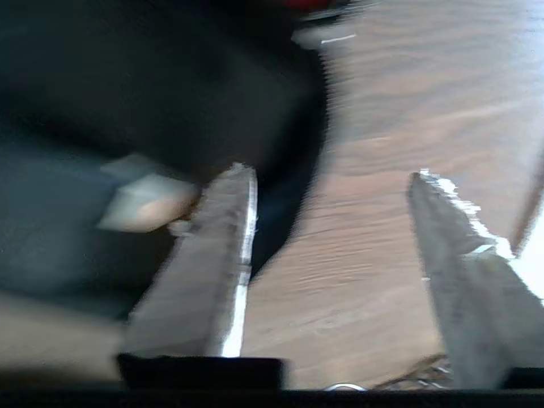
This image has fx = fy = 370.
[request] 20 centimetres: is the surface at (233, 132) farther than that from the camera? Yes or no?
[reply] yes
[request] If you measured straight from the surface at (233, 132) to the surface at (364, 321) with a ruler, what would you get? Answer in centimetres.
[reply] about 47.1 centimetres
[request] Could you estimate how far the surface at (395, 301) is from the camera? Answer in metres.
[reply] about 0.637 metres
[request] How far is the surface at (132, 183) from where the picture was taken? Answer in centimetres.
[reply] about 36.3 centimetres
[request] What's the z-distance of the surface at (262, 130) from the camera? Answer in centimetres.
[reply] about 35.7 centimetres
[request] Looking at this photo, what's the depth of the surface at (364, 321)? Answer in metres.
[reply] about 0.662 metres
